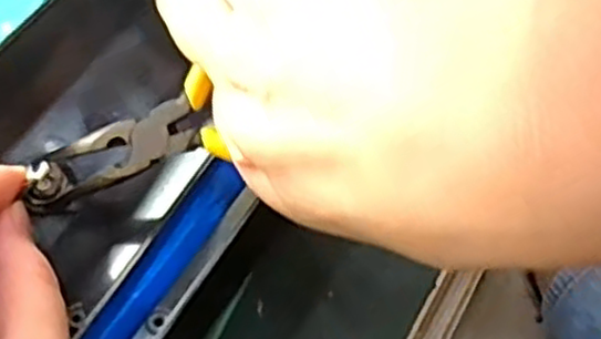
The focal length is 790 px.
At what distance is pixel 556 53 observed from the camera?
0.131 metres

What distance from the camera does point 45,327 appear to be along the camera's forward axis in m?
0.212

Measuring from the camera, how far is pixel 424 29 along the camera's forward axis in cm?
15.6

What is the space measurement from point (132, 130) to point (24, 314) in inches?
2.55

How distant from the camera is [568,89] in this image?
0.426ft

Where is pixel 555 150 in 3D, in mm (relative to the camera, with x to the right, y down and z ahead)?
(43, -3, 132)

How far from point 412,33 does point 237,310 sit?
0.583 feet

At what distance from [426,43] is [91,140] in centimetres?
13.6

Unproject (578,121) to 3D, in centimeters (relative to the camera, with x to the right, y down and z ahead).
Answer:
(4.6, -0.8, 12.9)

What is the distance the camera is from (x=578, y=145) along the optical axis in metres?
0.130

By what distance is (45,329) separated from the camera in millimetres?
212

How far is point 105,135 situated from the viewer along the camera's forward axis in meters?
0.253

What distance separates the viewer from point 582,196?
0.133 meters

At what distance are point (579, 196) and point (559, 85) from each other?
19 mm

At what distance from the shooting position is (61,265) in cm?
26.5

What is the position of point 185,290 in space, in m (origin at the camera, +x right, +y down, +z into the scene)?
(-0.036, 0.038, 0.258)
